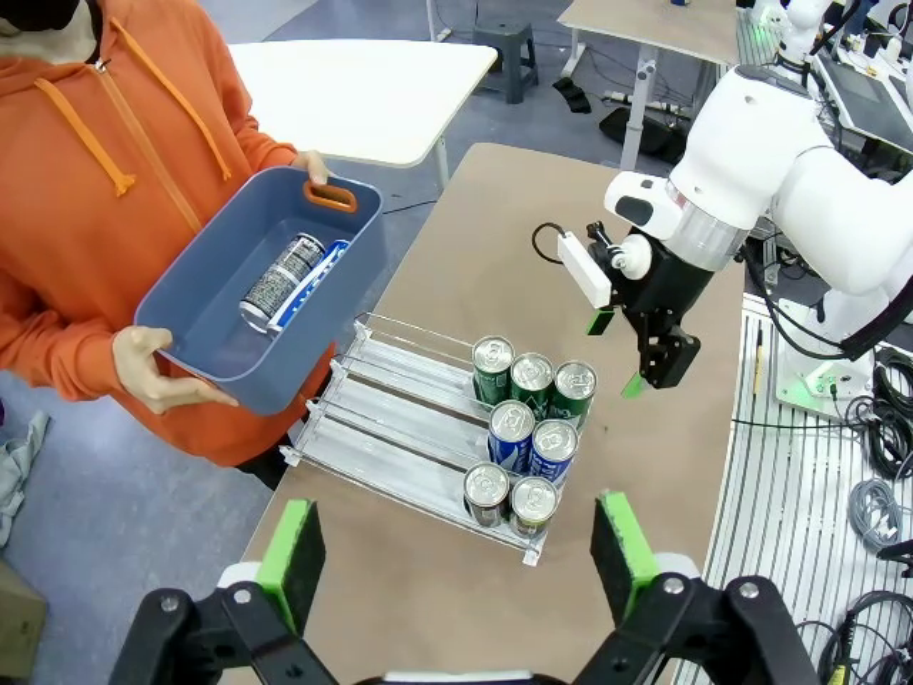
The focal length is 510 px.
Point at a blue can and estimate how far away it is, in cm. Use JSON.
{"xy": [511, 421], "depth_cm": 56.9}
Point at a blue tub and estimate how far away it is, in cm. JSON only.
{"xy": [181, 310], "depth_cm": 55.9}
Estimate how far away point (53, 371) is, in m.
0.46
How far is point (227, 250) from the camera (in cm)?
60.0
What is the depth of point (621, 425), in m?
0.71
